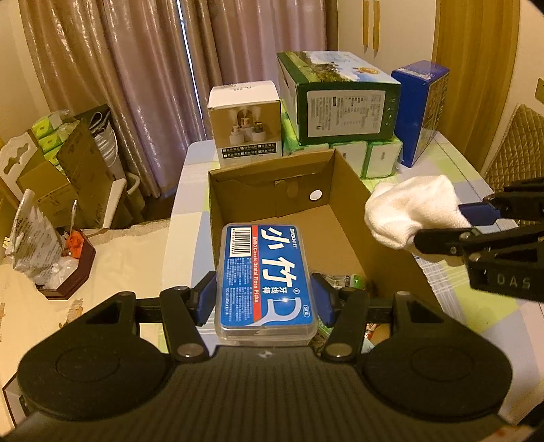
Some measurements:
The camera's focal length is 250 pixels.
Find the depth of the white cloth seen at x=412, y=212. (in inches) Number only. 6.3
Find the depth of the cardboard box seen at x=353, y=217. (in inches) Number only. 15.2
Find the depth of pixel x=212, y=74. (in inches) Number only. 47.9
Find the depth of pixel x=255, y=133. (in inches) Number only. 18.4
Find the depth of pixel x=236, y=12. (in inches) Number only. 39.2
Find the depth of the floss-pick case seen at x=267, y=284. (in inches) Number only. 5.2
